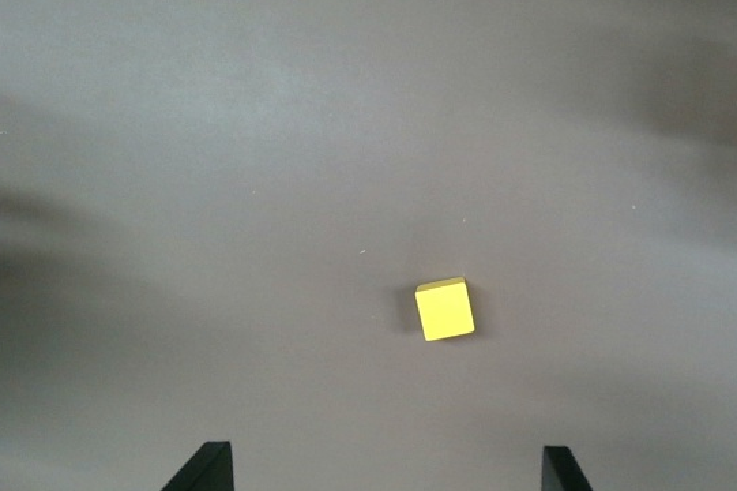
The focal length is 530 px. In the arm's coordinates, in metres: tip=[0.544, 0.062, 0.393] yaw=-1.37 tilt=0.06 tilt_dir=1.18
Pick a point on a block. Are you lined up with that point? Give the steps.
Block: at (444, 310)
Where the gripper would land: (431, 299)
Offset right in the image ≈ 0.012 m
Offset up in the image ≈ -0.011 m
Image right, in the arm's axes = (cos(yaw), sin(yaw)) = (cos(-1.37), sin(-1.37)) = (0.199, -0.980)
Image up, in the arm's axes = (-sin(yaw), cos(yaw)) = (0.980, 0.199)
Move = offset right * image right + offset up * image up = 0.012 * (0.199, -0.980) + (-0.011) * (0.980, 0.199) = (-0.008, -0.014) m
Target = tip + move = (0.544, 0.062) + (-0.008, -0.014) = (0.536, 0.048) m
Distance to move = sqrt((-0.008)^2 + (-0.014)^2) = 0.016 m
Lined up (within 0.02 m)? 0.016 < 0.02, so yes
